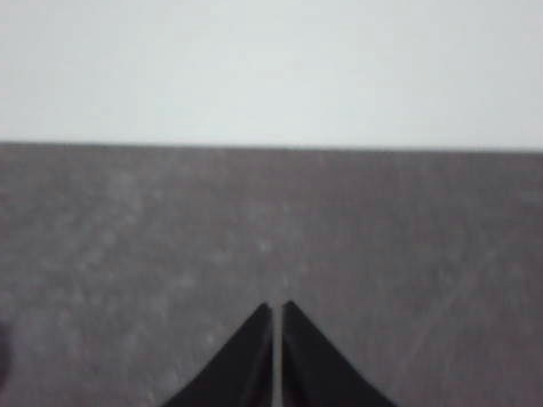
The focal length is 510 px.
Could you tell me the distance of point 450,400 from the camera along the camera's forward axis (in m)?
0.333

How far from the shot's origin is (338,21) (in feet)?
2.173

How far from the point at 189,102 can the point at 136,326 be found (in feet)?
1.325

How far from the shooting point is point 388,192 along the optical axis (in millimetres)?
609

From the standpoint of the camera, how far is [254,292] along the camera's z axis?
0.436m

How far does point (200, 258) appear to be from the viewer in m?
0.484

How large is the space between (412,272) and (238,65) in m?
0.383

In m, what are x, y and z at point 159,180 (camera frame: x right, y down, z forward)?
(-0.141, -0.030, 0.649)

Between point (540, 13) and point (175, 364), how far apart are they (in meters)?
0.603

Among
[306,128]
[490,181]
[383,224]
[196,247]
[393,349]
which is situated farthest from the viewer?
[306,128]

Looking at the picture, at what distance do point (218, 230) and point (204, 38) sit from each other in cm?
29.2

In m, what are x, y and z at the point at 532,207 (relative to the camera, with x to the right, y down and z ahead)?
(0.289, 0.004, 0.572)

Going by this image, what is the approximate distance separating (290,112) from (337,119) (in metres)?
0.067

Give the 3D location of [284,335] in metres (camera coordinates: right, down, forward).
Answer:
(0.003, 0.027, 0.107)

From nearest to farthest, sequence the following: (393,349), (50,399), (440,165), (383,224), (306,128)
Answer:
(50,399) < (393,349) < (383,224) < (440,165) < (306,128)

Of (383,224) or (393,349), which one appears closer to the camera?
(393,349)

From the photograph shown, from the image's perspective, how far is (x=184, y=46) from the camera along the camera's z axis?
2.265ft

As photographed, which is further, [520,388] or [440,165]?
[440,165]

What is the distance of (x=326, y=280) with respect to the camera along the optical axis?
45.1 cm

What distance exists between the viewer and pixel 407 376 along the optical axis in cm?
35.1

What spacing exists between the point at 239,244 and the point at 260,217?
2.28 inches

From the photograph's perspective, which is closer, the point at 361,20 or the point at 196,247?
the point at 196,247

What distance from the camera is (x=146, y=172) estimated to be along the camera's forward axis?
2.206 feet
